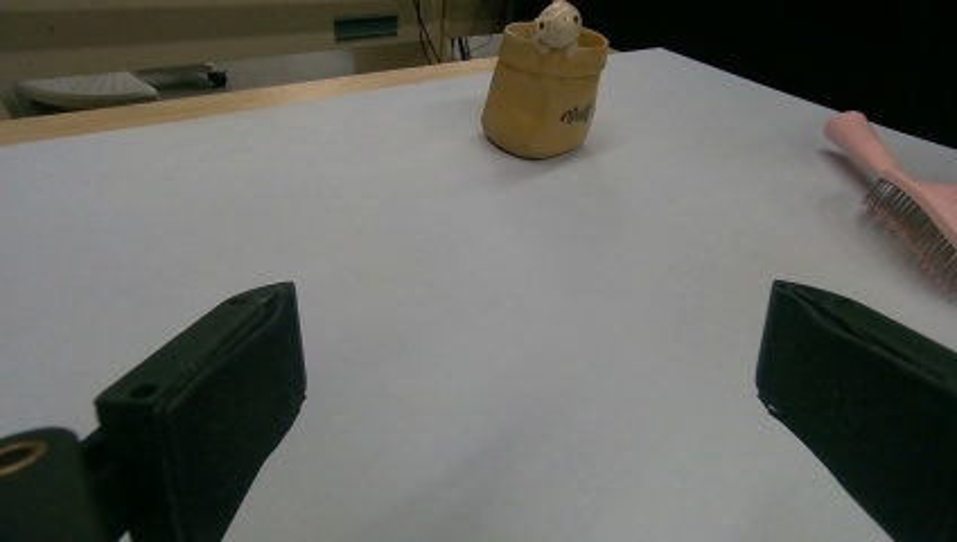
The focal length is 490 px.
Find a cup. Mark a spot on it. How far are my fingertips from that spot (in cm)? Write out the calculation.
Where the fingertips would meet: at (520, 303), depth: about 11.4 cm
Cup: at (542, 95), depth: about 32.7 cm
Ahead = object depth - fingertip depth = 32.7 - 11.4 = 21.3 cm
Right of the fingertips: about 3.3 cm
Down from the fingertips: about -12.5 cm
Straight-line distance = sqrt(ahead^2 + right^2 + down^2) = sqrt(21.3^2 + 3.3^2 + (-12.5)^2) = 24.9 cm
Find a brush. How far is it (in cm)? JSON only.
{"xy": [901, 204], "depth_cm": 31.9}
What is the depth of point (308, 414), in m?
0.18
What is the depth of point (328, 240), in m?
0.26
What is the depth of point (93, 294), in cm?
21.1
